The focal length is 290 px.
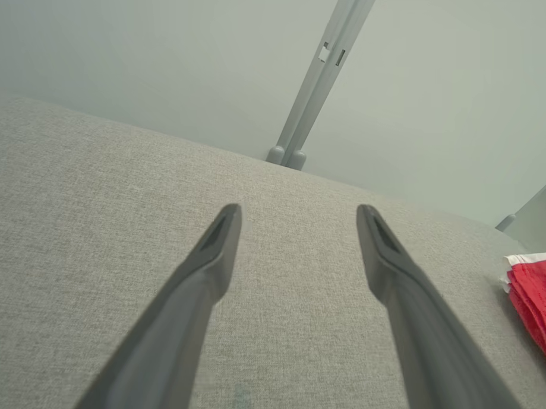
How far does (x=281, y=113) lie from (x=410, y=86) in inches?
12.30

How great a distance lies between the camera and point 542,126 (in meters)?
0.780

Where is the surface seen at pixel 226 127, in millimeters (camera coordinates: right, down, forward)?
(-104, -175, 658)

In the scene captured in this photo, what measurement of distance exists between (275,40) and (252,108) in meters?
0.145

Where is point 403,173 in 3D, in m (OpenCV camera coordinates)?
(0.386, -0.093, 0.826)

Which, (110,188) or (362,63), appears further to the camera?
(362,63)

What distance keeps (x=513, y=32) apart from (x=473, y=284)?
2.076 ft

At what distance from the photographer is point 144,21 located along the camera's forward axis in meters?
0.504

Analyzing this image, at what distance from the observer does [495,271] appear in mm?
397

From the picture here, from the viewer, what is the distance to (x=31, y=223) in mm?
190

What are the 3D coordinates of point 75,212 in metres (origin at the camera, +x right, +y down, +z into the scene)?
(-0.139, 0.005, 0.209)

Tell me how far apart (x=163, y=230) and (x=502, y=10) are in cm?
80.3

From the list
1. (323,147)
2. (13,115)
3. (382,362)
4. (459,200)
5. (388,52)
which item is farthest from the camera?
(459,200)

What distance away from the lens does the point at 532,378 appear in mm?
258

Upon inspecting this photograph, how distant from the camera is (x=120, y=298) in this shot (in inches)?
6.94

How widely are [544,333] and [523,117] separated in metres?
0.744

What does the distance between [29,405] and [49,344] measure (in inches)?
1.07

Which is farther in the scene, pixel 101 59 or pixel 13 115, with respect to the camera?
pixel 101 59

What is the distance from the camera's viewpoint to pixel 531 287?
0.304 m

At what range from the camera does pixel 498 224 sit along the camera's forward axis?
104.8 centimetres

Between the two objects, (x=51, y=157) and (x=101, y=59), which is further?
(x=101, y=59)

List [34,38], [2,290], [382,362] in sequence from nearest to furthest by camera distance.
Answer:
[2,290] → [382,362] → [34,38]

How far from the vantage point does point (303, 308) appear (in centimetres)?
21.7
